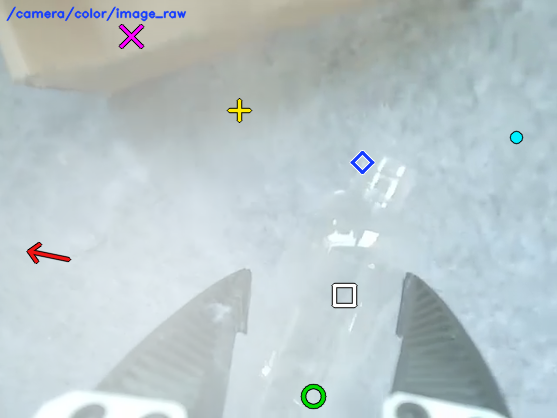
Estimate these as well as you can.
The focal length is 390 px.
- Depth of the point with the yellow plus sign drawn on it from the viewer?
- Relative to the camera, the point with the yellow plus sign drawn on it sits at a depth of 14 cm.
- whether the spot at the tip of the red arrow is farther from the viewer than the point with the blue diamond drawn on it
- Yep.
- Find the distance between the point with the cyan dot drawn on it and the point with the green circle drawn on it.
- Straight-line distance, the point with the cyan dot drawn on it to the point with the green circle drawn on it: 13 cm.
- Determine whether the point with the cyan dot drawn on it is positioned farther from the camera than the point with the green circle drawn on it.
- Nope.
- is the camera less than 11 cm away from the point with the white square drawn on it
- Nope.
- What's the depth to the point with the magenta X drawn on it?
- The point with the magenta X drawn on it sits 14 cm from the camera.
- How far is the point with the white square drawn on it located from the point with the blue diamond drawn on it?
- Measured point to point, the point with the white square drawn on it and the point with the blue diamond drawn on it are 5 cm apart.
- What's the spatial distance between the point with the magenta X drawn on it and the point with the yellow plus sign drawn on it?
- The real-world distance between the point with the magenta X drawn on it and the point with the yellow plus sign drawn on it is approximately 5 cm.
